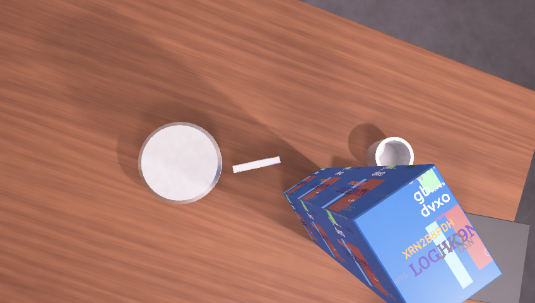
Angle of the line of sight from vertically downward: 6°
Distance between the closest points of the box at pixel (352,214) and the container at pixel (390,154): 47mm
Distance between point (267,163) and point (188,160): 84mm
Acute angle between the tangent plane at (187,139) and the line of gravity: 90°
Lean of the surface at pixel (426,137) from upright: 90°
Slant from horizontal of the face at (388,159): 0°
